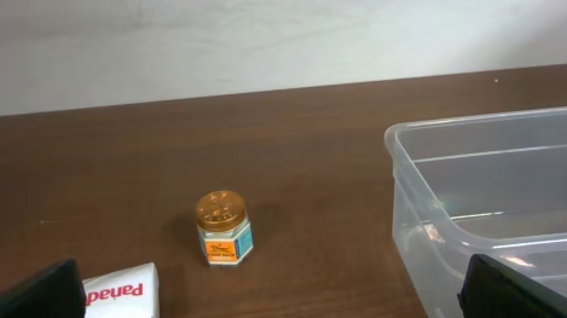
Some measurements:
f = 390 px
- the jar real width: 1.5 inches.
